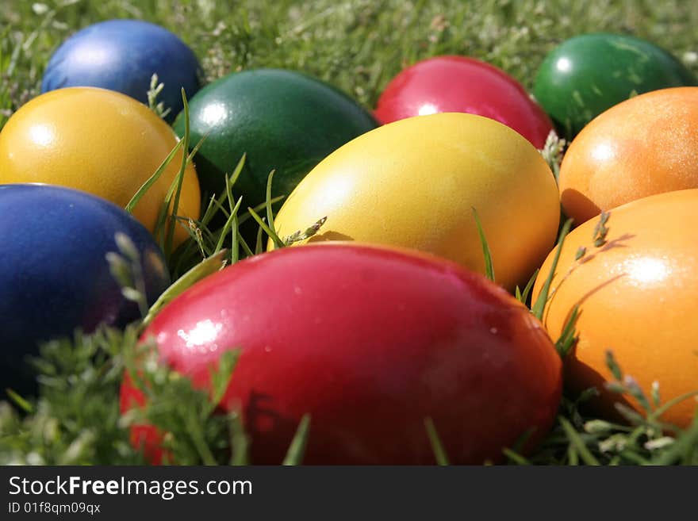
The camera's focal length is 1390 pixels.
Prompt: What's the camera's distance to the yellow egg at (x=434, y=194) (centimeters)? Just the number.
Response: 30.1

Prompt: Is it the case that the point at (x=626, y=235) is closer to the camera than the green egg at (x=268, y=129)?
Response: Yes.

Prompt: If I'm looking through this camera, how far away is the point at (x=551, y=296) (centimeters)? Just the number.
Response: 29.5

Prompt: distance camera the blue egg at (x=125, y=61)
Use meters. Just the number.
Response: 0.386

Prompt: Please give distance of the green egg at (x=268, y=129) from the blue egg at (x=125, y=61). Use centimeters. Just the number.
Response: 6.2

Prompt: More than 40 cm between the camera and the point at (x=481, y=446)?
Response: No.

